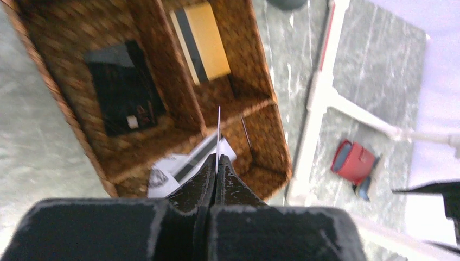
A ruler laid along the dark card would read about 3.5 inches.
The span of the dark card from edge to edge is 2.3 inches.
